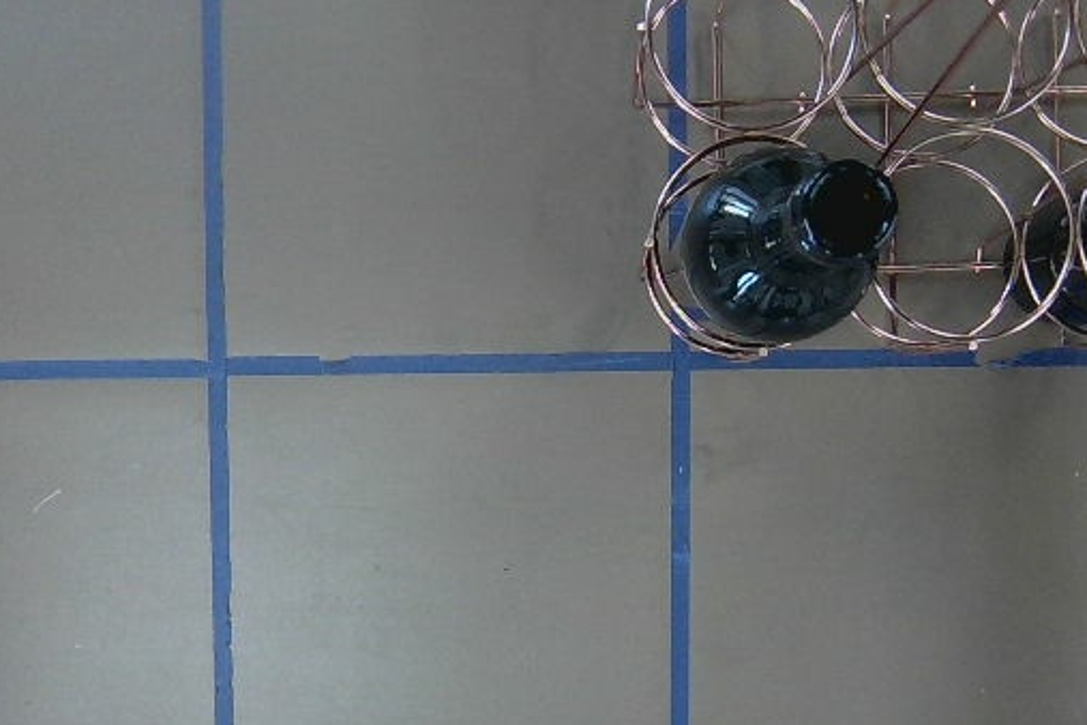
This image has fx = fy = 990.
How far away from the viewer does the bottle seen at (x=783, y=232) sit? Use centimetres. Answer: 29 centimetres
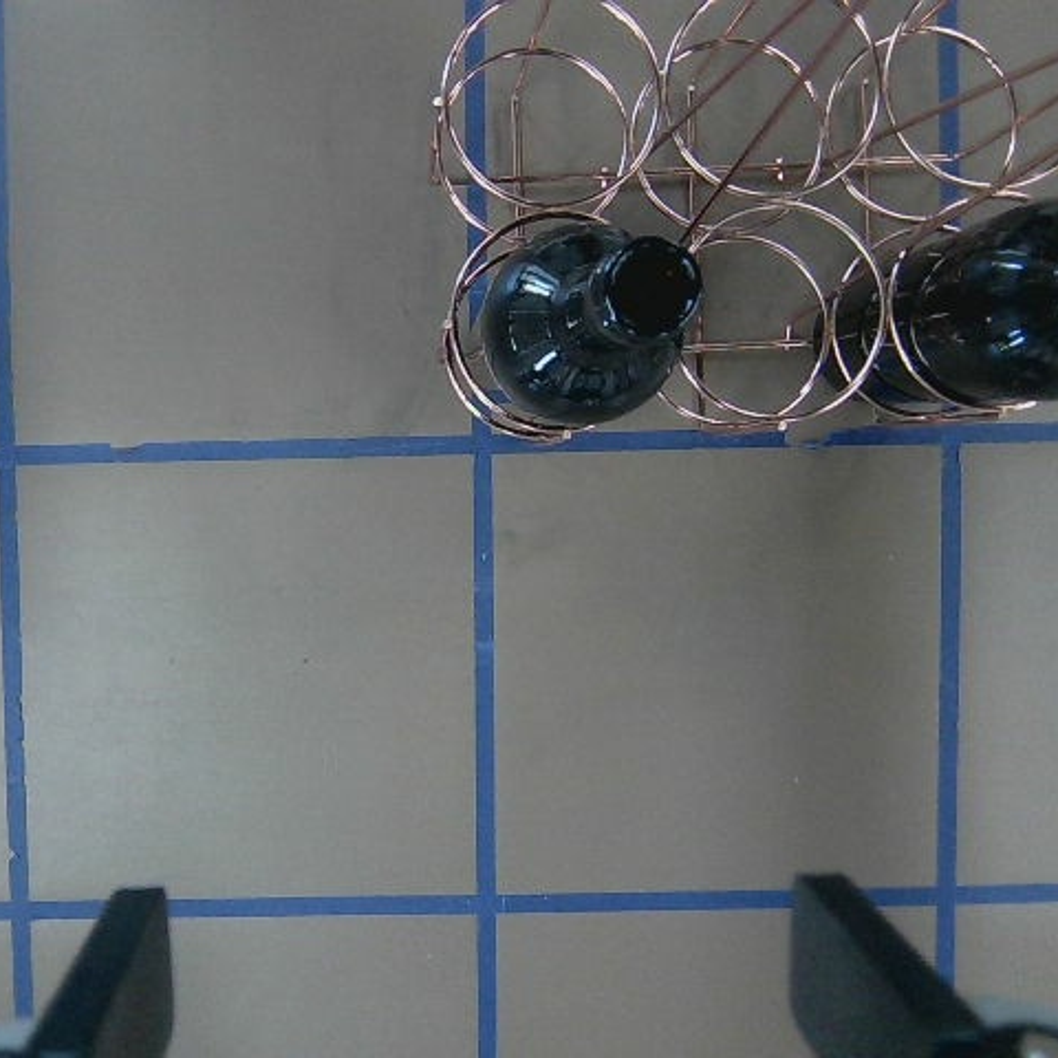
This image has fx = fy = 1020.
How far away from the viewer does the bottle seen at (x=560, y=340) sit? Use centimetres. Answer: 33 centimetres
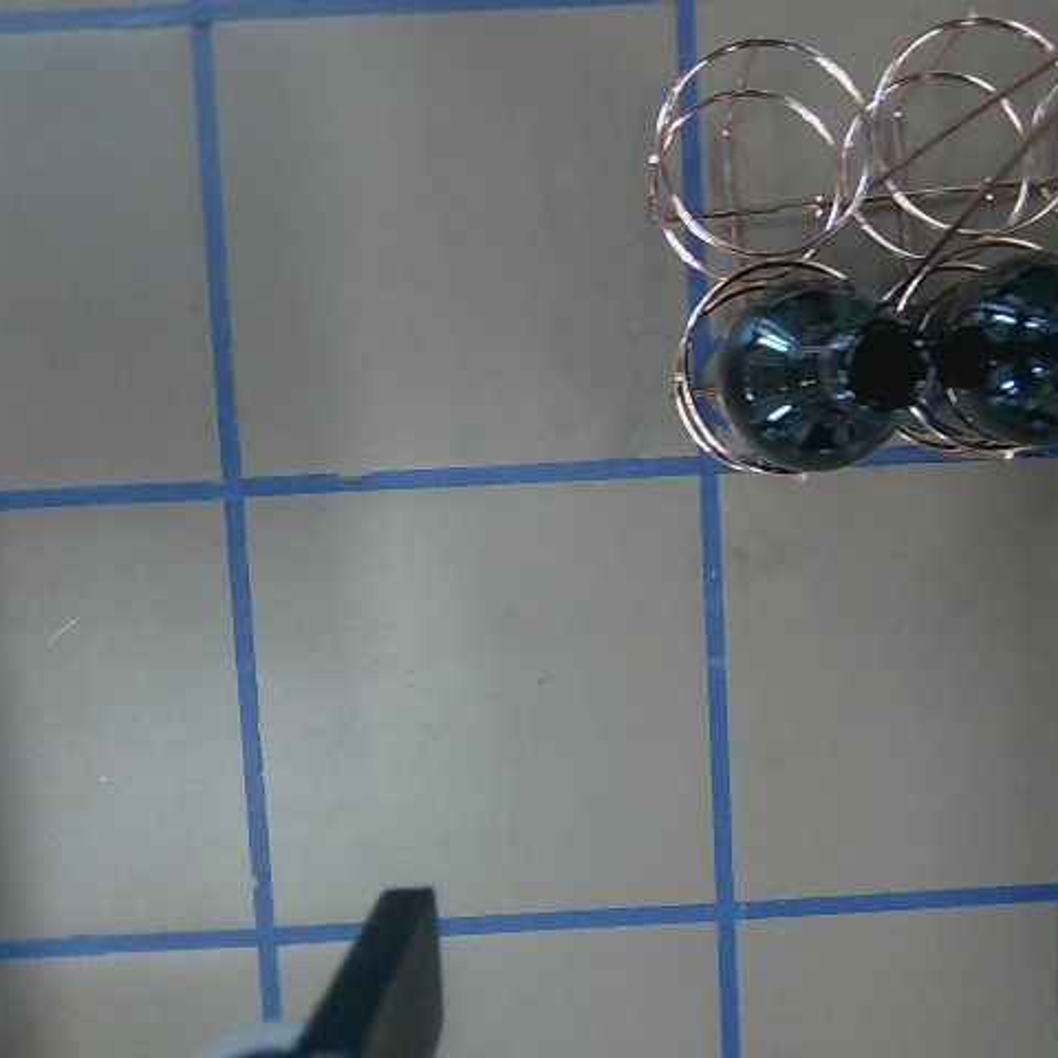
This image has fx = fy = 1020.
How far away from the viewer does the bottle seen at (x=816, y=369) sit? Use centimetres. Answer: 29 centimetres
